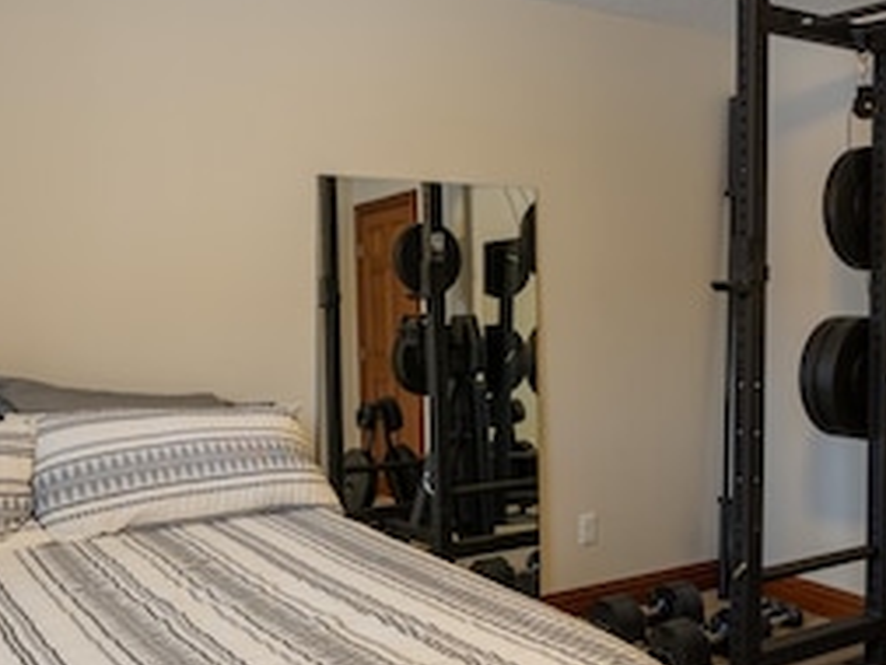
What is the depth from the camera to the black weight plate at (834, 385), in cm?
349.2
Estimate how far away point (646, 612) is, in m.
3.77
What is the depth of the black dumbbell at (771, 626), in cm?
381.2
